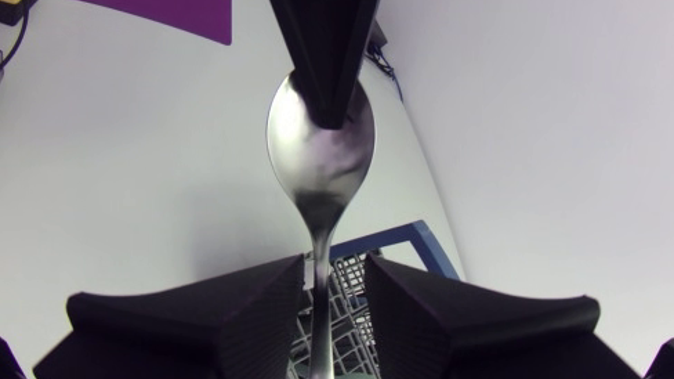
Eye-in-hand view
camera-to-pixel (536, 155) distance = 61 cm
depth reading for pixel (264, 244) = 36 cm
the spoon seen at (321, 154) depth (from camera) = 12 cm
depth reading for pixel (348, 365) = 21 cm
